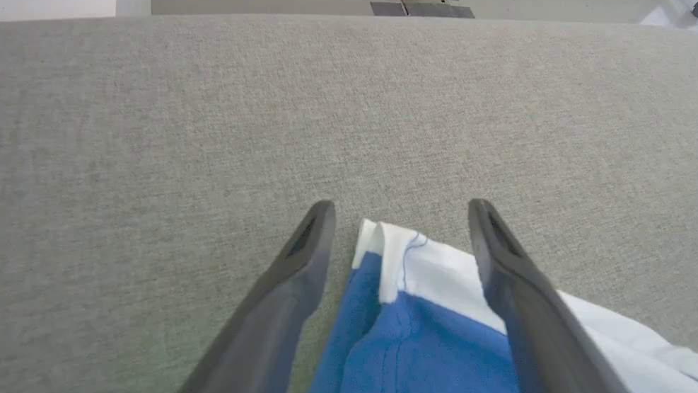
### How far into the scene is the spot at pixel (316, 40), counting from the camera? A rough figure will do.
0.18 m.

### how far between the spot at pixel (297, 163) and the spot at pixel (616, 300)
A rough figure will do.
0.16 m.

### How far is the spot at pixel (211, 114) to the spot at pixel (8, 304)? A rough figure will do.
0.09 m.

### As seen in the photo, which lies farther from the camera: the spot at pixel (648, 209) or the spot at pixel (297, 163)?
The spot at pixel (648, 209).

